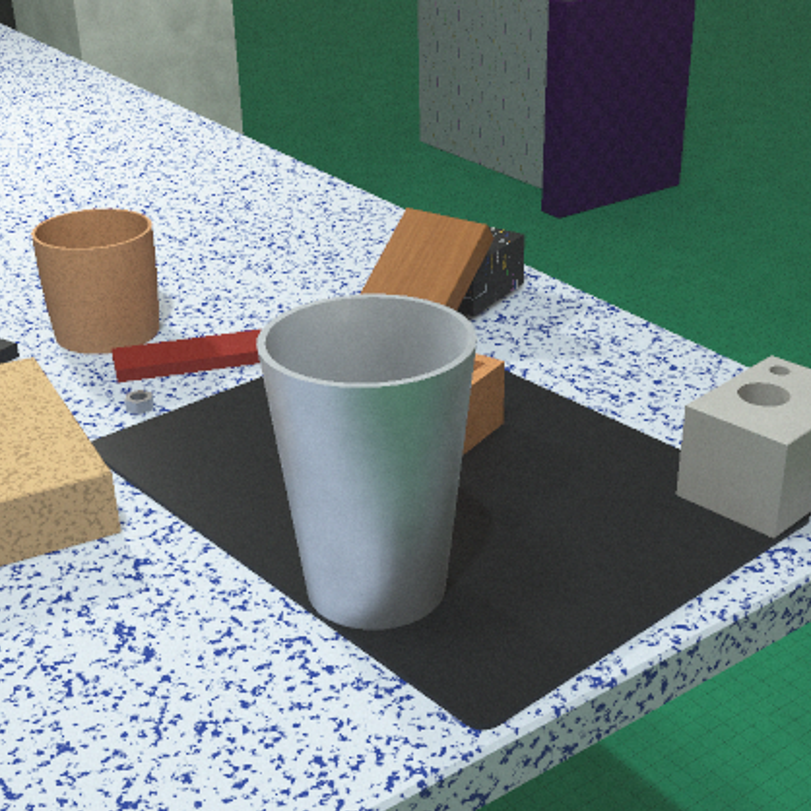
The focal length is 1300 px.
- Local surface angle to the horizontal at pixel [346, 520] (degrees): 84
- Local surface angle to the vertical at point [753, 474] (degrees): 0
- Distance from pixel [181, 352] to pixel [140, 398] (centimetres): 4.8
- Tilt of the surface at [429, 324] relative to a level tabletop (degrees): 84
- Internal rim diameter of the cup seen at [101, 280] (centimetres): 6.0
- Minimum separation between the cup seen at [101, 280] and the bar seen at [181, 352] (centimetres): 0.9
